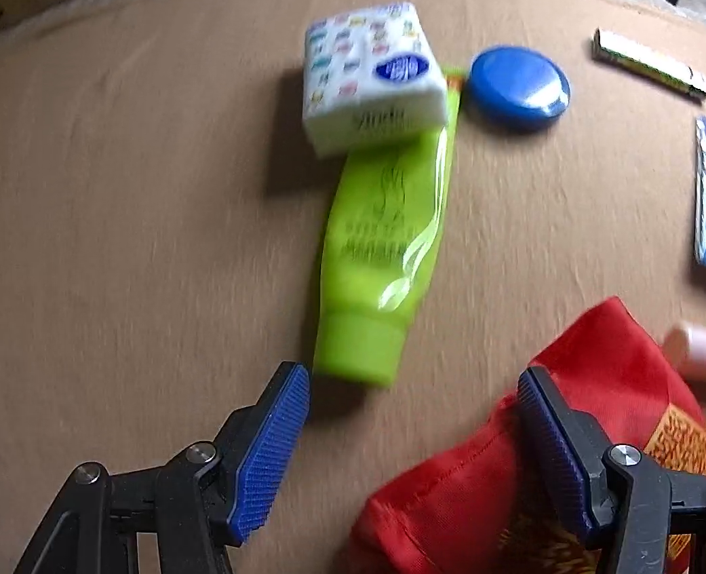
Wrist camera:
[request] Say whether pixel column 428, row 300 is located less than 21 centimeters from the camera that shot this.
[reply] Yes.
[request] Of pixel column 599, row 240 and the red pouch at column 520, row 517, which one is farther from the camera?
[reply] Pixel column 599, row 240.
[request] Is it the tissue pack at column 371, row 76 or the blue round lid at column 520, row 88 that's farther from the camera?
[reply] The blue round lid.
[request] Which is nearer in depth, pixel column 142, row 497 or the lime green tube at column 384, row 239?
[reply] Pixel column 142, row 497.
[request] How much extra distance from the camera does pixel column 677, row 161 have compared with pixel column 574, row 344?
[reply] Roughly 3.9 centimeters.
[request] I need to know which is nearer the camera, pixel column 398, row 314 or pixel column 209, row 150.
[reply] Pixel column 398, row 314.
